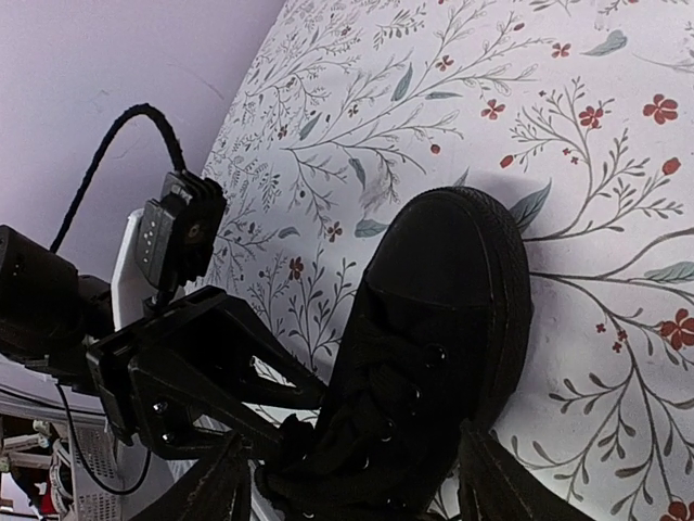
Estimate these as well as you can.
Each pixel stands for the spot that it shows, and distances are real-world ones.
<question>Say how far the point at [485, 129] is from the point at [144, 46].</question>
<answer>58.0 cm</answer>
<question>Looking at this photo, is the point at [55, 360] or the point at [570, 67] farther from where the picture was taken?</question>
<answer>the point at [55, 360]</answer>
<question>Tell me the distance between the point at [334, 145] and the point at [543, 417].</question>
<answer>24.0 cm</answer>
<question>Can you tell me which is farther away, the point at [334, 145] or the point at [543, 417]?</question>
<answer>the point at [334, 145]</answer>
